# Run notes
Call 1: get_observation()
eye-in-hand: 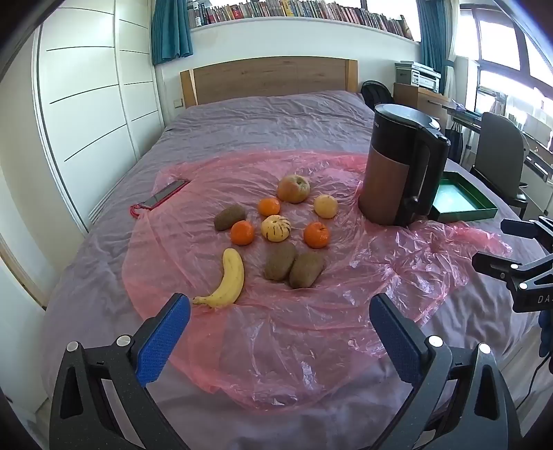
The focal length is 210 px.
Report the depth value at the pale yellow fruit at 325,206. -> Depth: 41.8 cm.
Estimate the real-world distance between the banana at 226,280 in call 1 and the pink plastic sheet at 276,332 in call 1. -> Somewhere around 11.0 cm.
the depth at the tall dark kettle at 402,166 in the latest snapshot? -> Around 31.2 cm.
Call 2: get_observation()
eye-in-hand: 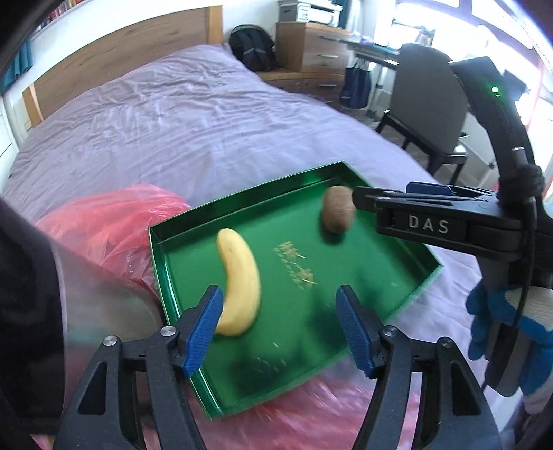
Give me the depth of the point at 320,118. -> Approximately 48.2 cm.
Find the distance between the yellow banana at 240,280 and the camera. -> It's roughly 19.6 cm from the lens.
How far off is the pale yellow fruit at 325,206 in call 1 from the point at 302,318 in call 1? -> The distance is about 23.8 cm.
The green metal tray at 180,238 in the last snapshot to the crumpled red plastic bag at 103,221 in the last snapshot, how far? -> approx 12.7 cm
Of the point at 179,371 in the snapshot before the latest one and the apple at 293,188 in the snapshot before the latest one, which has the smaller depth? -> It looks like the point at 179,371 in the snapshot before the latest one is nearer.
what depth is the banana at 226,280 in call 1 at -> The banana at 226,280 in call 1 sits about 30.4 cm away.
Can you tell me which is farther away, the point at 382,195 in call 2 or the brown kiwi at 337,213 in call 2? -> I think the brown kiwi at 337,213 in call 2.
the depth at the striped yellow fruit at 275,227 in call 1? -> Estimated at 37.0 cm.
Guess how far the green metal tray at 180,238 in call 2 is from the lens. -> The green metal tray at 180,238 in call 2 sits about 25.3 cm away.
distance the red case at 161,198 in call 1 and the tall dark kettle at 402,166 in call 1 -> Just about 60.0 cm.
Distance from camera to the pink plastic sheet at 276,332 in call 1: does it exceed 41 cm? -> No
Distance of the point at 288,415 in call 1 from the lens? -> I'd say 16.4 cm.
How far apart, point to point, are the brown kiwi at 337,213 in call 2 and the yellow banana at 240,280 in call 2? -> Roughly 13.9 cm.
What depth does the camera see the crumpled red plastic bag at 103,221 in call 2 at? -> I'd estimate 22.6 cm.
